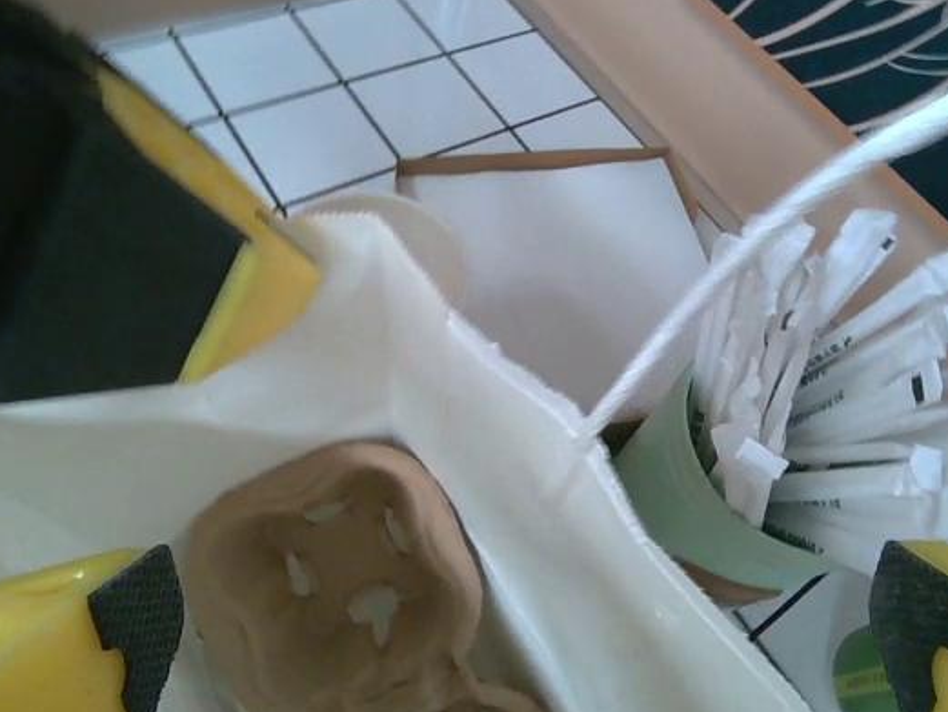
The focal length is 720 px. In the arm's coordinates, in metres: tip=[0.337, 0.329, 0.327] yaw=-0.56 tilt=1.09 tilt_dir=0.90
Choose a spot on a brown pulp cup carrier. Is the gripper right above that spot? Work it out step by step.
Brown pulp cup carrier: at (333, 581)
Where the gripper would land: below the image
Offset right in the image: about -0.031 m
Offset up in the image: about 0.056 m
Image right, in the arm's axes = (cos(yaw), sin(yaw)) = (cos(-0.56), sin(-0.56)) = (0.847, -0.531)
Image up, in the arm's axes = (-sin(yaw), cos(yaw)) = (0.531, 0.847)
Move = offset right * image right + offset up * image up = -0.031 * (0.847, -0.531) + 0.056 * (0.531, 0.847) = (0.003, 0.064) m
Target = tip + move = (0.337, 0.329) + (0.003, 0.064) = (0.340, 0.393) m
Length of the move = sqrt(0.003^2 + 0.064^2) = 0.064 m
Lined up (within 0.02 m)? 0.064 >= 0.02, so no
